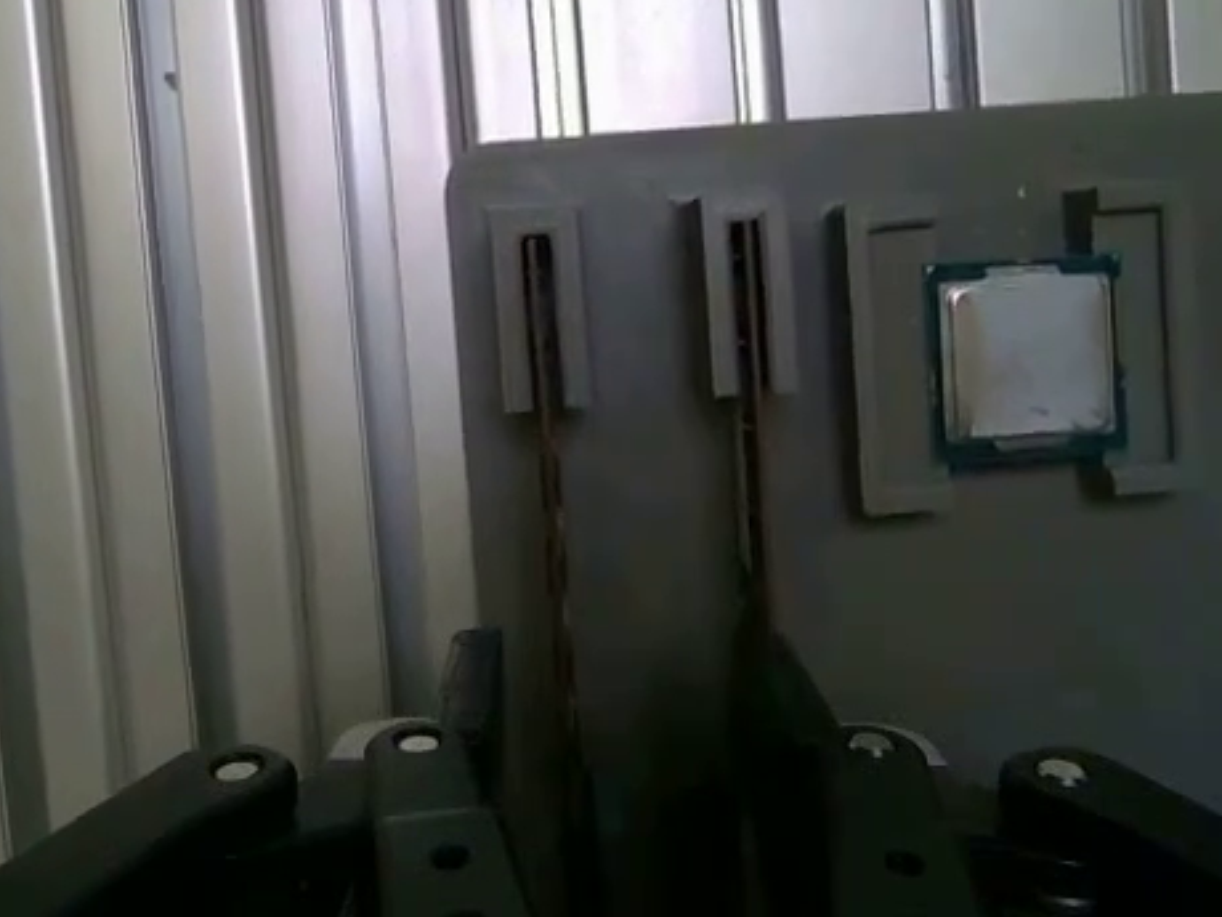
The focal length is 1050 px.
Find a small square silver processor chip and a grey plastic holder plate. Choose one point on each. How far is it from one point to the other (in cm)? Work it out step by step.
Small square silver processor chip: at (1026, 328), depth ≈ 19.2 cm
Grey plastic holder plate: at (1114, 604), depth ≈ 20.6 cm
Difference across the image ≈ 6.0 cm
Depth difference = 20.6 − 19.2 = 1.4 cm
Distance = √(difference across the image² + depth difference²) = √(6.0² + 1.4²) = 6.2 cm
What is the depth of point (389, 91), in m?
0.21
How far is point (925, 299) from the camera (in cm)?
19.3
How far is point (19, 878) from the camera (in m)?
0.09
